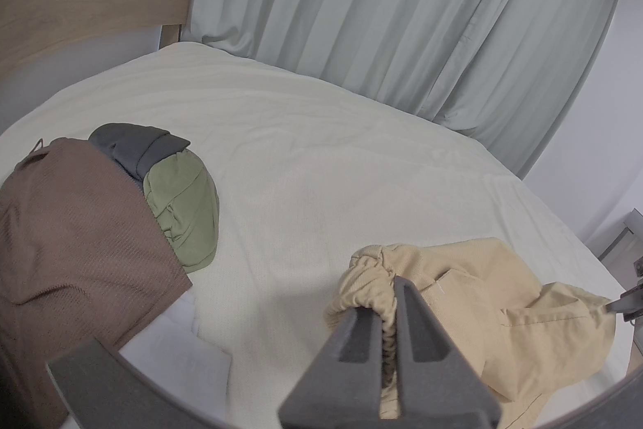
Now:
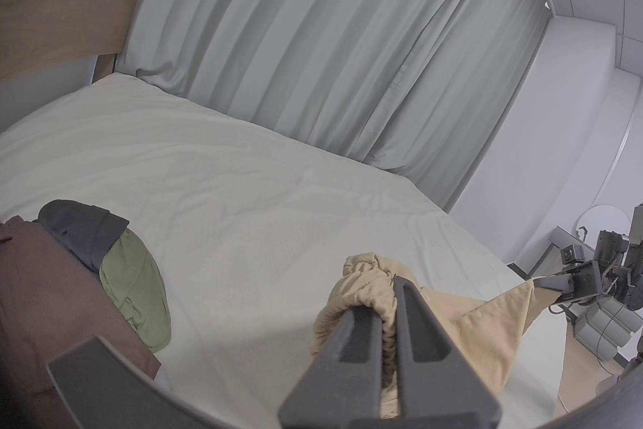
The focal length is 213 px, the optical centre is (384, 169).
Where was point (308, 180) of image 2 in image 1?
[379, 129]
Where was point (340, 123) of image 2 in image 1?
[409, 79]
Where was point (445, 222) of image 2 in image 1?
[519, 187]
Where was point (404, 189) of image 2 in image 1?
[476, 150]
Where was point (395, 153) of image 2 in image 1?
[466, 113]
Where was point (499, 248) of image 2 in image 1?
[574, 223]
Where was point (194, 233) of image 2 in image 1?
[259, 159]
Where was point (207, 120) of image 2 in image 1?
[275, 75]
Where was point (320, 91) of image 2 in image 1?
[388, 45]
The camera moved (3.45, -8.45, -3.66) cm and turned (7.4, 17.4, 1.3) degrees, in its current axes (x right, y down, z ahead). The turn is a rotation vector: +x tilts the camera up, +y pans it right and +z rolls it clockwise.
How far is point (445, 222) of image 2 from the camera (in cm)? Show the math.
Match in image 1: (519, 187)
Lens distortion: too large to triangulate
Depth by eye ≈ 120.1 cm
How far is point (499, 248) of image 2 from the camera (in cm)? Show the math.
Match in image 1: (574, 223)
Lens distortion: too large to triangulate
Depth by eye ≈ 193.9 cm
